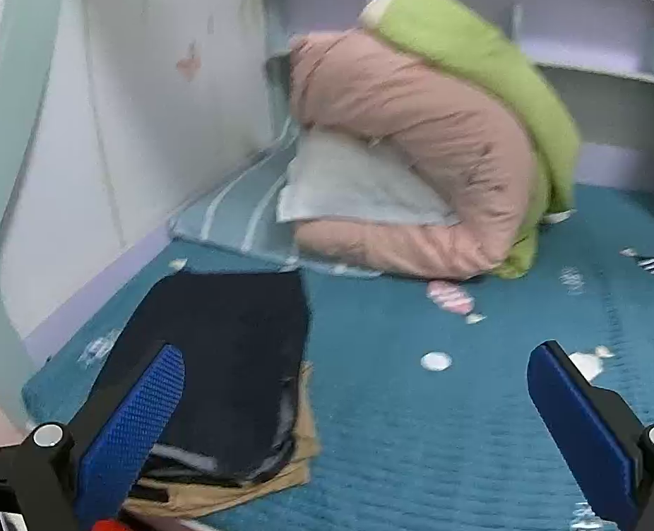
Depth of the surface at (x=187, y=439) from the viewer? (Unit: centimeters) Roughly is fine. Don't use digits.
forty-three centimetres
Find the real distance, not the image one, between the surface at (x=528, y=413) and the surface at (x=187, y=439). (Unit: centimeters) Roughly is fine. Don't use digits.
forty-five centimetres
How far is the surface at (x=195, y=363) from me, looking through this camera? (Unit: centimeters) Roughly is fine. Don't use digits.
forty-nine centimetres
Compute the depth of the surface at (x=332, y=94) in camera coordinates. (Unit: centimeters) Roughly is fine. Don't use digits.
seventy-nine centimetres
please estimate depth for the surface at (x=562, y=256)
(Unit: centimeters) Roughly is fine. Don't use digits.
eighty-eight centimetres
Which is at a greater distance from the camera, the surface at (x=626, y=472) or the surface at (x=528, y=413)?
the surface at (x=528, y=413)
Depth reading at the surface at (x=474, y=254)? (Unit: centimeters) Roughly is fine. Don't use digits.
seventy-six centimetres
